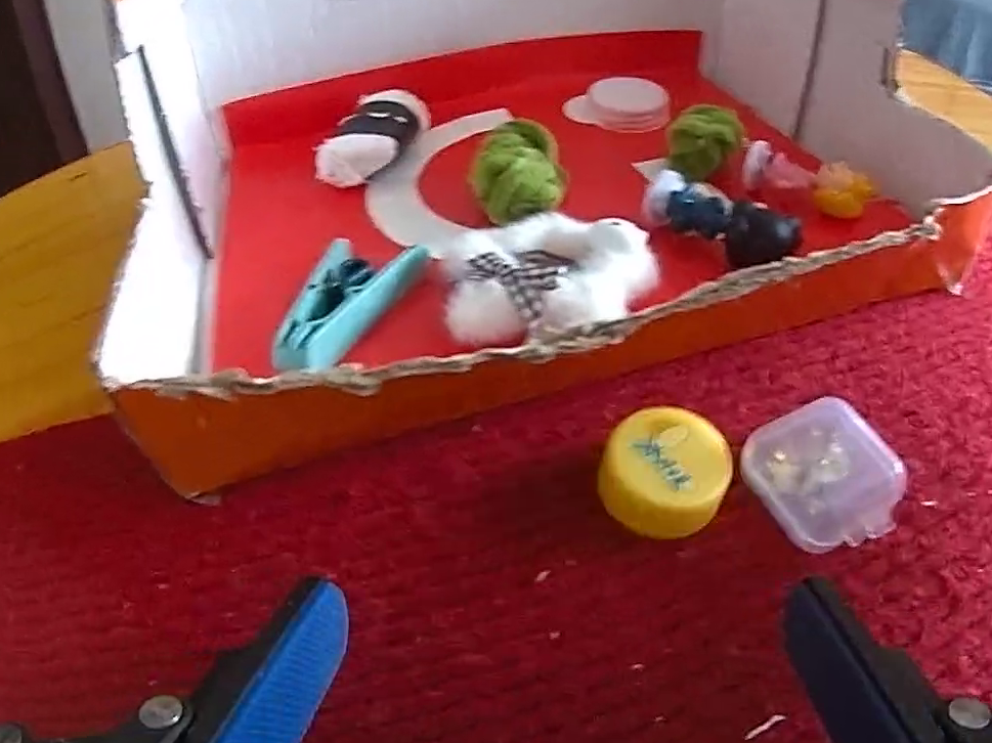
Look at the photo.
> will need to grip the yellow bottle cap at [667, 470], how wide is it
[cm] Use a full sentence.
The true width of the yellow bottle cap at [667, 470] is 3 cm.
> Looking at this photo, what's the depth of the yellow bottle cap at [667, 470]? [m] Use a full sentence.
Relative to the camera, the yellow bottle cap at [667, 470] sits at a depth of 0.14 m.
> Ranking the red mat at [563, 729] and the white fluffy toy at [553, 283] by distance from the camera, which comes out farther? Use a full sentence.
Comparing the white fluffy toy at [553, 283] and the red mat at [563, 729], the more distant object is the white fluffy toy.
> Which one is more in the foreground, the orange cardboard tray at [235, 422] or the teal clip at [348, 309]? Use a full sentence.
Of the orange cardboard tray at [235, 422] and the teal clip at [348, 309], nearest the camera position is the orange cardboard tray.
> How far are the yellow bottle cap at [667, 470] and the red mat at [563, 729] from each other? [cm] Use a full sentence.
A straight line from the yellow bottle cap at [667, 470] to the red mat at [563, 729] would be 6 cm long.
